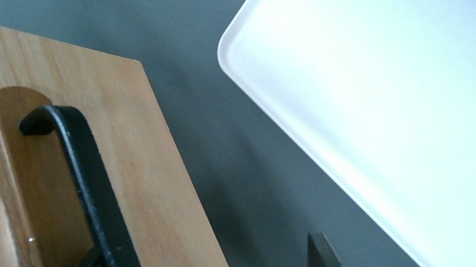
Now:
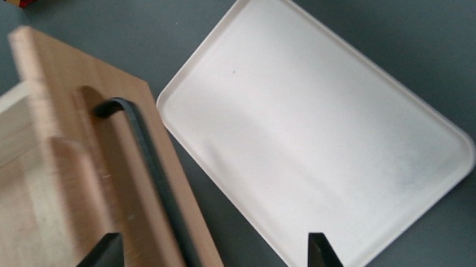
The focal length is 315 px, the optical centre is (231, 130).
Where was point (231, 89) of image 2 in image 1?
[320, 19]
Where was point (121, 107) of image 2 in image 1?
moved
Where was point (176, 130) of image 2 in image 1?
[245, 82]
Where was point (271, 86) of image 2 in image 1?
[381, 8]
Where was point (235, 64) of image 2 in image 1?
out of view
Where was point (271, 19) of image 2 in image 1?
out of view
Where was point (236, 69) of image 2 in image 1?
out of view
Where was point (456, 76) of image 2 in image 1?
out of view
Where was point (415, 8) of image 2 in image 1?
out of view
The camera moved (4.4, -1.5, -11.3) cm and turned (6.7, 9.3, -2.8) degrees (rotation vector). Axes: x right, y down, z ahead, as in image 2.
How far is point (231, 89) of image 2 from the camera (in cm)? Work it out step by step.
Match in image 1: (320, 19)
Lens distortion: small
Without the rotation = (320, 19) rotated by (-6.7, -9.3, 2.8) degrees = (269, 65)
Parallax in x = 269 - 231 = 38 px
Pixels from centre = 269 - 231 = 38 px
Depth = (focal length · move right - pixels from centre · move ahead) / parallax = (315 · 4.4 - 38 · (-11.3)) / 38 = (1386 - (-429.4)) / 38 = 1815.4 / 38 = 47.8 cm
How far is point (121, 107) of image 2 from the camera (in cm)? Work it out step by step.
Match in image 1: it moved, so can't triangulate
Depth ≈ 24.1 cm
